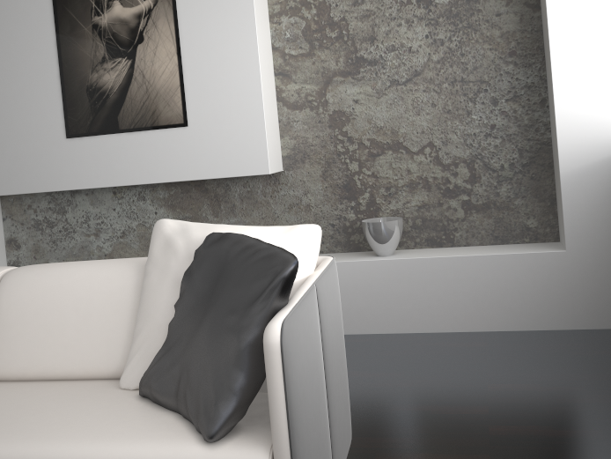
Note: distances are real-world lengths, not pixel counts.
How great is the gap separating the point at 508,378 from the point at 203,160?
192 centimetres

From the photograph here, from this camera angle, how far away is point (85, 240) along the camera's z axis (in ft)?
15.5

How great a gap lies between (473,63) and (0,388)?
2.83 metres

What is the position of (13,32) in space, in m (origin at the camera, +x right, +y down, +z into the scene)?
(-1.69, -1.14, 4.33)

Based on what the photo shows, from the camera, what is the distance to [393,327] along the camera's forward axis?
13.4 feet

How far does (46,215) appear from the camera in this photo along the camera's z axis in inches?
187

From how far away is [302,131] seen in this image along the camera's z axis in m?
4.33

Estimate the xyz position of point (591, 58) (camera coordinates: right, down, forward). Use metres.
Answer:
(1.35, -0.81, 3.69)

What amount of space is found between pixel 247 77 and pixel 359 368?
1615mm

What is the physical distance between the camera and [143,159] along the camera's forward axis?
4263mm

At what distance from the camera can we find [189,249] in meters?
2.32

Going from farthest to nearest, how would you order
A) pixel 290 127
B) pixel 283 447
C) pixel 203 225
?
pixel 290 127
pixel 203 225
pixel 283 447

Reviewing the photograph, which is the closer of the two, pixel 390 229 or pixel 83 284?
pixel 83 284

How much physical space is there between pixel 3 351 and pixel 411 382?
1646mm

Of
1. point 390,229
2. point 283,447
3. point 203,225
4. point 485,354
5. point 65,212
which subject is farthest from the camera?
point 65,212

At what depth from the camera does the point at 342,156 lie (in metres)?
4.30

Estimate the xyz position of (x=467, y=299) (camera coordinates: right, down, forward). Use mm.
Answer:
(813, 344, 3981)

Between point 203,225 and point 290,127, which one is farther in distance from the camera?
point 290,127

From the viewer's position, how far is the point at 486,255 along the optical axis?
3.93 meters

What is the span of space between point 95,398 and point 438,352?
1.91 m

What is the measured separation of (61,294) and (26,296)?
12 cm

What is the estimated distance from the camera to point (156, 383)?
6.88 feet

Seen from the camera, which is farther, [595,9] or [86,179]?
[86,179]
